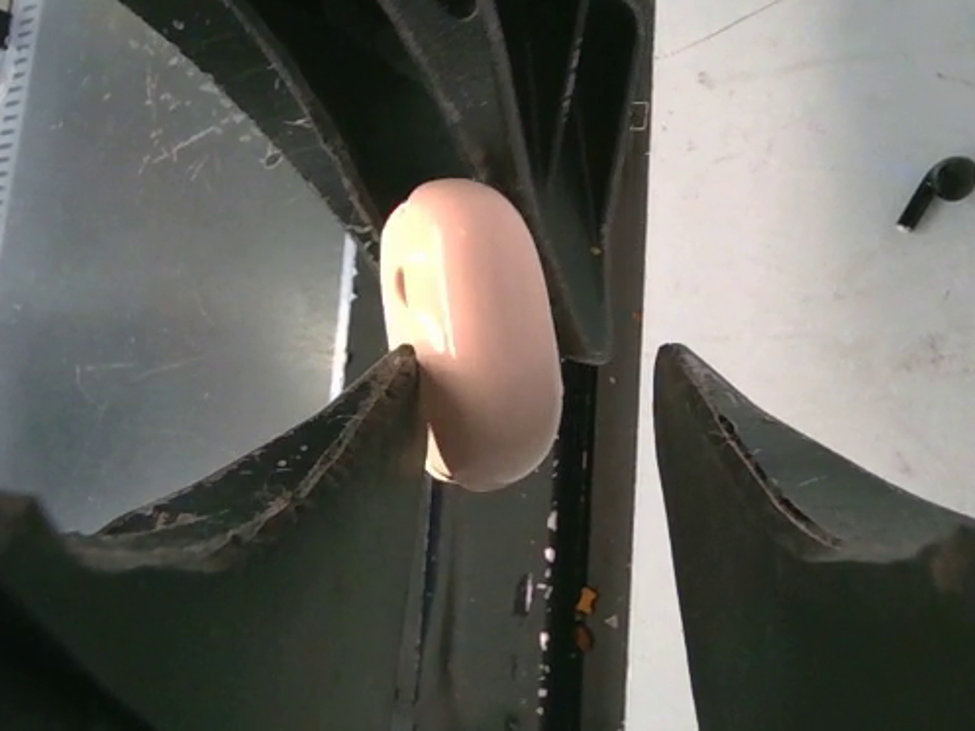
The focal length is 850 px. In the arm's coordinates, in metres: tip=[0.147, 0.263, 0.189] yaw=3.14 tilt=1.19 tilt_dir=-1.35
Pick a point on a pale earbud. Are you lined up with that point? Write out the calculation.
Pale earbud: at (463, 281)
Where the gripper would land if lowered straight down: (796, 418)
Gap right in the picture ≈ -0.005 m
Gap up in the picture ≈ 0.013 m
Picture right, in the arm's axes = (cos(yaw), sin(yaw)) = (cos(3.14), sin(3.14)) = (-1.000, 0.002)
Picture up, in the arm's axes = (-sin(yaw), cos(yaw)) = (-0.002, -1.000)
Move = gap right * picture right + gap up * picture up = -0.005 * (-1.000, 0.002) + 0.013 * (-0.002, -1.000) = (0.005, -0.013) m
Goal = tip + move = (0.147, 0.263) + (0.005, -0.013) = (0.152, 0.250) m
Distance to move = sqrt(0.005^2 + (-0.013)^2) = 0.014 m
Lined up (within 0.02 m)? 0.014 < 0.02, so yes
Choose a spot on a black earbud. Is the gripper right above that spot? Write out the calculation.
Black earbud: at (954, 173)
Where the gripper would land if lowered straight down: (796, 418)
Gap right in the picture ≈ 0.062 m
Gap up in the picture ≈ 0.078 m
Picture right, in the arm's axes = (cos(yaw), sin(yaw)) = (cos(3.14), sin(3.14)) = (-1.000, 0.002)
Picture up, in the arm's axes = (-sin(yaw), cos(yaw)) = (-0.002, -1.000)
Move = gap right * picture right + gap up * picture up = 0.062 * (-1.000, 0.002) + 0.078 * (-0.002, -1.000) = (-0.062, -0.078) m
Goal = tip + move = (0.147, 0.263) + (-0.062, -0.078) = (0.085, 0.185) m
Distance to move = sqrt((-0.062)^2 + (-0.078)^2) = 0.100 m
Lined up (within 0.02 m)? 0.100 >= 0.02, so no
